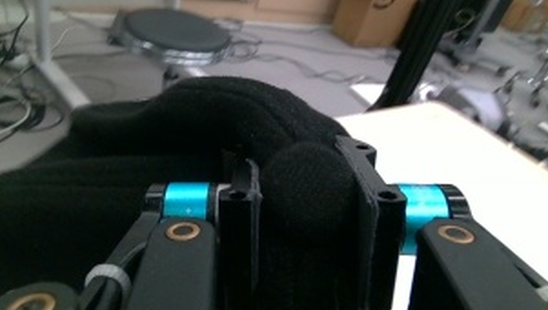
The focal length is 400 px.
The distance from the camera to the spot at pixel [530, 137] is 2.46 meters.
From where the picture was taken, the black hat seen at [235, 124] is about 0.10 meters away.
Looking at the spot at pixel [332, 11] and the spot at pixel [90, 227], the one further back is the spot at pixel [332, 11].
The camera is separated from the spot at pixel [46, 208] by 0.11 meters.
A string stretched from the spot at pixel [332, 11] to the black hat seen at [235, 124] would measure 3.28 meters.
